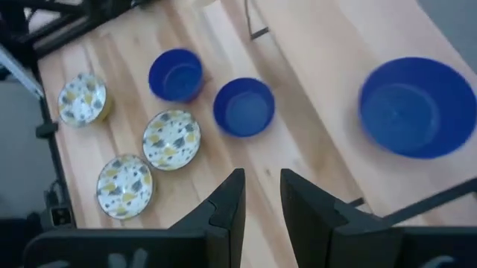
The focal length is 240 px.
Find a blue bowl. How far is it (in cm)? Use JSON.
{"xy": [244, 103], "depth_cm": 51.4}
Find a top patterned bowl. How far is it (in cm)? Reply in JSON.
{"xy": [83, 96], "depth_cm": 55.9}
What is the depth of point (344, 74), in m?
0.34
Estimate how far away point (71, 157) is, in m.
0.56
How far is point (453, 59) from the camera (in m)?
0.32
